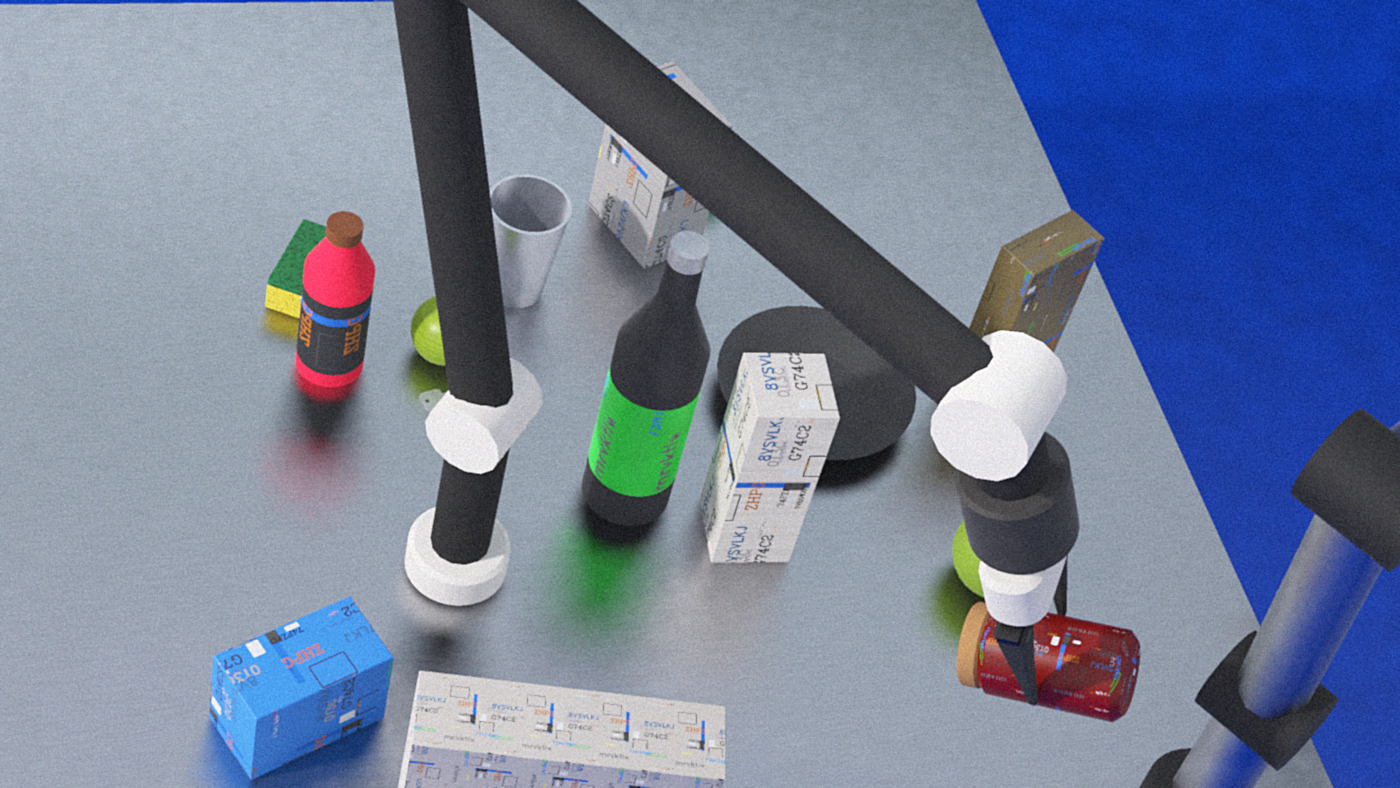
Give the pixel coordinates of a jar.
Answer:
(1063,664)

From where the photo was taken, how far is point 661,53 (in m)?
2.472

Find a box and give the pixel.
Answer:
(768, 456)

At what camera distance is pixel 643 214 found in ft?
7.327

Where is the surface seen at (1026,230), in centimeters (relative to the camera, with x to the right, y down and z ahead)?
(32.0, -16.1, 240.1)

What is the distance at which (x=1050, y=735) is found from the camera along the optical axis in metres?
2.003

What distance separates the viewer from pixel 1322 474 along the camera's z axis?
1556 millimetres

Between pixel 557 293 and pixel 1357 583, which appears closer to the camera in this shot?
pixel 1357 583

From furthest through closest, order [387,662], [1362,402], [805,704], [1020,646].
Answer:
[1362,402] > [805,704] > [387,662] > [1020,646]

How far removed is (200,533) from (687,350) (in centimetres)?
42.3

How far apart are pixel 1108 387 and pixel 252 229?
80.0cm

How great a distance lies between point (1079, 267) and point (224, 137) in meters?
0.796

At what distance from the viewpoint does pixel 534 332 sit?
2188 millimetres

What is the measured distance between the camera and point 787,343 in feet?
7.308

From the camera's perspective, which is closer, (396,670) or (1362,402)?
(396,670)

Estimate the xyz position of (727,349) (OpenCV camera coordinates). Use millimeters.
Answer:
(25, -40, 2189)

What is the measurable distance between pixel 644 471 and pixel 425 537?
0.614ft

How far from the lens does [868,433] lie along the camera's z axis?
7.123ft

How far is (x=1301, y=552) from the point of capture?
165.0cm
